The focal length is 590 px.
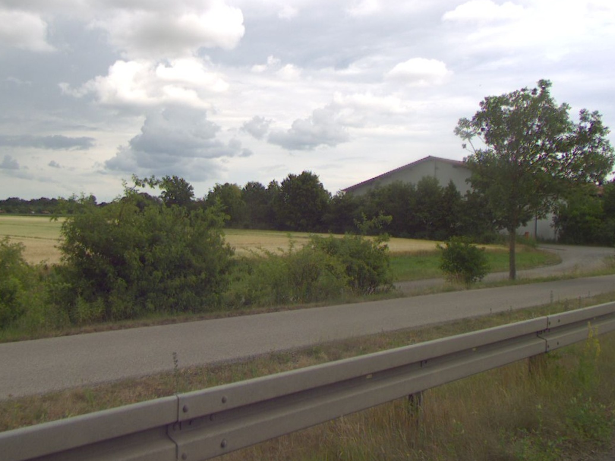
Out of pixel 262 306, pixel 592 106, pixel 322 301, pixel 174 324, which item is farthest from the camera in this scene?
pixel 592 106

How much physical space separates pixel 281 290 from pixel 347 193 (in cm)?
5905

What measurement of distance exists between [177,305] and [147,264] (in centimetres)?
96

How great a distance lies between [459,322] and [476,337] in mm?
1240

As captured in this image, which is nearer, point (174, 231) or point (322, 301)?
point (174, 231)

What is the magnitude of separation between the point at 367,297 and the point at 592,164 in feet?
38.1

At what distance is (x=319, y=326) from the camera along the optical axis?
9416mm

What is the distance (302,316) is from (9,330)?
4.78 metres

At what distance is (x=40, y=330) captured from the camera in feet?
26.6

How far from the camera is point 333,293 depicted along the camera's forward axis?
578 inches

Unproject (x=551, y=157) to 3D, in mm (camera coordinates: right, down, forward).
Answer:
(7853, -2289, 20842)

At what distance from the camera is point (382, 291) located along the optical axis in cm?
1565

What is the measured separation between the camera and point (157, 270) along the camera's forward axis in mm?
10343

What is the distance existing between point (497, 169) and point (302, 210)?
177ft

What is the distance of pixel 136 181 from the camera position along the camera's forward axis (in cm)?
1018

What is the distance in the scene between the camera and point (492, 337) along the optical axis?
30.1 feet

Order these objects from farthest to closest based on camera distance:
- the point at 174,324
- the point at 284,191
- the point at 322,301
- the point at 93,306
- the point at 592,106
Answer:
the point at 284,191, the point at 592,106, the point at 322,301, the point at 93,306, the point at 174,324

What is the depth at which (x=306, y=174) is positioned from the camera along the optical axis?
75649mm

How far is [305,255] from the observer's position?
46.5 feet

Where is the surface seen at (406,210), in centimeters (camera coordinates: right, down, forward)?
(1031, -206, 6585)

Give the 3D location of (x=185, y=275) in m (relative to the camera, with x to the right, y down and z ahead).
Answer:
(-2.46, 0.87, 11.60)

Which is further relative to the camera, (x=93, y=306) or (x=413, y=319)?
(x=413, y=319)
